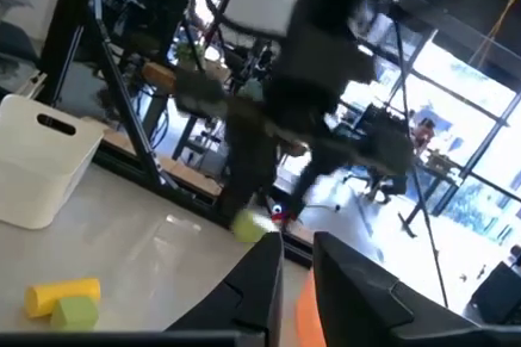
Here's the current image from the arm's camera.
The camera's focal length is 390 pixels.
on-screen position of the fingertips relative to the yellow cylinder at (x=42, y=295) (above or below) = Above.
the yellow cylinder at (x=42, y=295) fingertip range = 331 mm.
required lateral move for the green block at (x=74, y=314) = Left.
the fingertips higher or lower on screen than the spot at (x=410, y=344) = Higher.
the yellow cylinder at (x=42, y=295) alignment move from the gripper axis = 217 mm left, 159 mm down.
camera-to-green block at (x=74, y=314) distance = 343 mm.
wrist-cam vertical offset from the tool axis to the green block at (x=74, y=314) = 173 mm down.
